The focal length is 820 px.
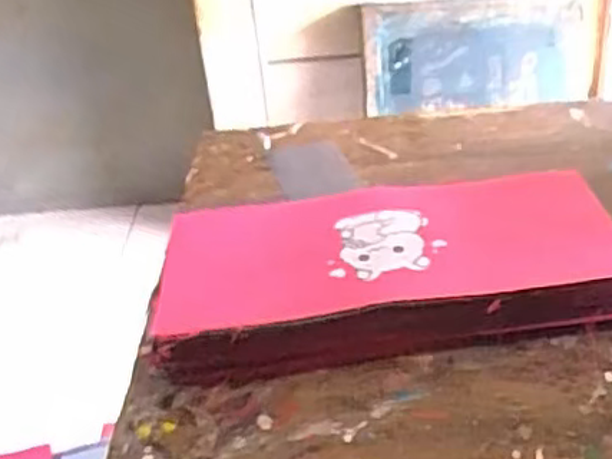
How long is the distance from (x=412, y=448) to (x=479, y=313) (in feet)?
0.370

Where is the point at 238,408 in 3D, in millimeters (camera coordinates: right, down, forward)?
(-46, 124, 580)

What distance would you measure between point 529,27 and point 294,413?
3.739 feet

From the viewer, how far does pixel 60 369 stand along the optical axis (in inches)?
83.29

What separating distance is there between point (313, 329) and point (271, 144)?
1.298 feet

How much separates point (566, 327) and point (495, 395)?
0.081 meters

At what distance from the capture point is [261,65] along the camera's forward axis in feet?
6.175

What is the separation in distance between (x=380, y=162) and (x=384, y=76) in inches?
31.61

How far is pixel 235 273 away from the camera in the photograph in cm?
76.1

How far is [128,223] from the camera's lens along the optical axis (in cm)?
194.9

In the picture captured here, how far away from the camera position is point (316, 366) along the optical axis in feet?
1.938

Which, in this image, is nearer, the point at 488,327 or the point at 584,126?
the point at 488,327

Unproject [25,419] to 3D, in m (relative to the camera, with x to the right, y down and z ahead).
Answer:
(-0.687, 0.471, 2.143)

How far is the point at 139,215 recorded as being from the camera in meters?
1.993

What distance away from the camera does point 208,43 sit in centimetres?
192.9

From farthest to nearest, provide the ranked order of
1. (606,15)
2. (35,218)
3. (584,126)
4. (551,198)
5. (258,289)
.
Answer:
(35,218) > (606,15) > (584,126) > (258,289) > (551,198)

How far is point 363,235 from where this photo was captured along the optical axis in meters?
0.666

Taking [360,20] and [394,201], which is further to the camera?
[360,20]

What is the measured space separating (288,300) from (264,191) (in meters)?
0.138

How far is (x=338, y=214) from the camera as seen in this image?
2.288ft

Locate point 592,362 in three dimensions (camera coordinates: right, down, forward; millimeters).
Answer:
(205, 95, 568)

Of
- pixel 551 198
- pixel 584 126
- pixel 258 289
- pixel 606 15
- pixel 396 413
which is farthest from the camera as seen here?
pixel 606 15

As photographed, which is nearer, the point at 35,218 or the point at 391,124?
the point at 391,124
